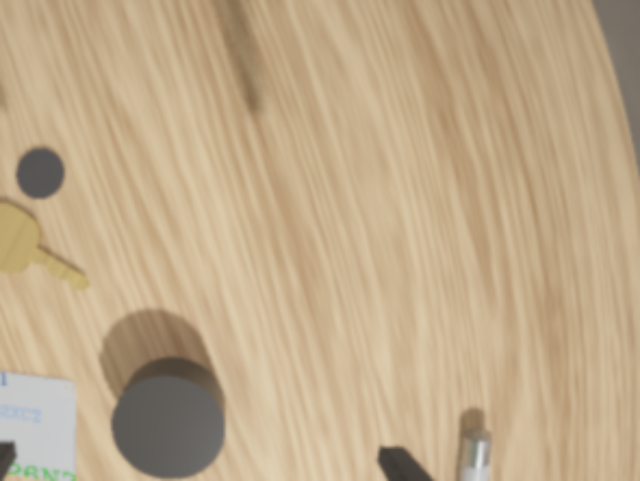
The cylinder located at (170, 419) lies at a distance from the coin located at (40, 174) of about four inches.
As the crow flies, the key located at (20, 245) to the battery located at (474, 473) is nine inches.
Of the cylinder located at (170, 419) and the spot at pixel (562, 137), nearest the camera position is the cylinder located at (170, 419).
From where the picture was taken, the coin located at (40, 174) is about eight inches away.
